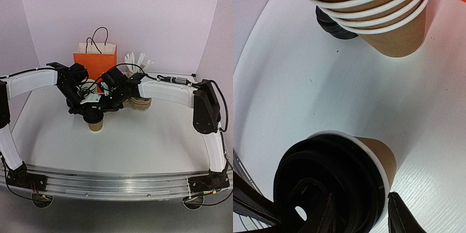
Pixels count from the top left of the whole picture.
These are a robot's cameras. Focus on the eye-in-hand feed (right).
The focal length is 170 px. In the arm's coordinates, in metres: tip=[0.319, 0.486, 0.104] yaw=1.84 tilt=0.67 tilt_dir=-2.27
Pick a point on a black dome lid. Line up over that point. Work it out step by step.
Black dome lid: pixel (327, 184)
Going straight down, the gripper lands at: (361, 201)
Offset right in the picture ~ -0.020 m
Offset up in the picture ~ 0.011 m
Picture right, in the arm's axes = (cos(yaw), sin(yaw)) = (cos(1.84), sin(1.84)) = (-0.266, 0.964)
Picture up, in the arm's axes = (-sin(yaw), cos(yaw)) = (-0.964, -0.266)
Move = offset right * picture right + offset up * picture up = -0.020 * (-0.266, 0.964) + 0.011 * (-0.964, -0.266) = (-0.005, -0.022) m
Target = tip + move = (0.319, 0.486) + (-0.005, -0.022) = (0.314, 0.464) m
Length of the move = sqrt((-0.005)**2 + (-0.022)**2) = 0.023 m
Already lined up (within 0.02 m)? 0.023 >= 0.02, so no
